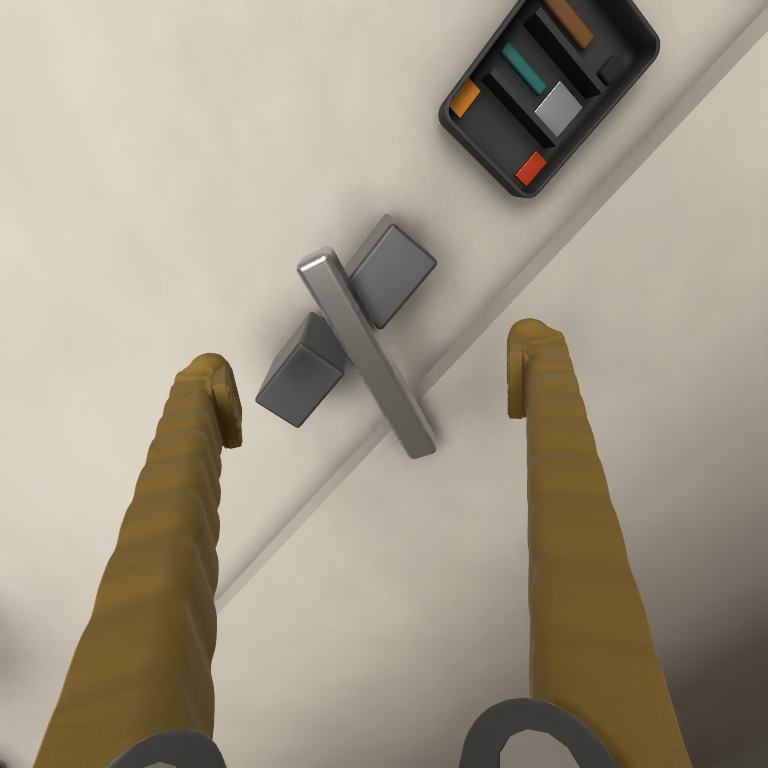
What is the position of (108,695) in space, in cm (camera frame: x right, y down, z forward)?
(-4.2, 4.8, 6.7)

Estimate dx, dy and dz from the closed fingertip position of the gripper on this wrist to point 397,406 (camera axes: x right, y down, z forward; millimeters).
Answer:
(16, 23, 75)

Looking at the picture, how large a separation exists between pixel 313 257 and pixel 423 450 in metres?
0.16

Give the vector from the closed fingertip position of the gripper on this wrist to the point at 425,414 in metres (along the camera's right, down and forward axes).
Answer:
(0.039, 0.031, 0.108)

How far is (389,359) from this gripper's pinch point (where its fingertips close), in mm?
63

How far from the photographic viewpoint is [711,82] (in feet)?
0.85

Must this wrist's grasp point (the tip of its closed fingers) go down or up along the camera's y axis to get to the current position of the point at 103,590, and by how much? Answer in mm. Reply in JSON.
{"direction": "down", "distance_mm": 48}

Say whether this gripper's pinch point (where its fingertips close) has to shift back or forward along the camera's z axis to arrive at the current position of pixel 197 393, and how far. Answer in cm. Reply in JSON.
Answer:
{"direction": "back", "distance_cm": 4.4}

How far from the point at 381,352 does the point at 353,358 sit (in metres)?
0.02

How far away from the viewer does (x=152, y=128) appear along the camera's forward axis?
0.31 m

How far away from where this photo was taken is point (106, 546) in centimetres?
47.6

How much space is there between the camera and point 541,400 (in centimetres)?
14.6

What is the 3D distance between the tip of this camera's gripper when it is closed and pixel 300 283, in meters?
0.16

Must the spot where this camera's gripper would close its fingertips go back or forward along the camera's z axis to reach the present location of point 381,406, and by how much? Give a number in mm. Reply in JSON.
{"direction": "forward", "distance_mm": 76}

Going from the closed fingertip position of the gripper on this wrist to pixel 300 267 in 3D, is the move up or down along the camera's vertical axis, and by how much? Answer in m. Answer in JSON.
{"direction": "up", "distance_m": 0.062}

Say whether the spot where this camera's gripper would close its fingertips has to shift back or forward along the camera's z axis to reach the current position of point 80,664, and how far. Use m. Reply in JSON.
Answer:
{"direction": "back", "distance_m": 0.162}

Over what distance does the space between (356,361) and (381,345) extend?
0.02 metres

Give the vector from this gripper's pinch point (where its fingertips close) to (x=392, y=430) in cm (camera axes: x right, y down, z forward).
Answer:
(1.4, 4.4, 11.3)

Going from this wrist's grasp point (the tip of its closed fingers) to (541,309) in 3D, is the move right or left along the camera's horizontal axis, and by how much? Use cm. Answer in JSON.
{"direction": "right", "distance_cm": 11.8}

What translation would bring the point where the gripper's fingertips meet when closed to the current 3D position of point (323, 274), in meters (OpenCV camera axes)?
(-0.029, -0.058, 0.026)
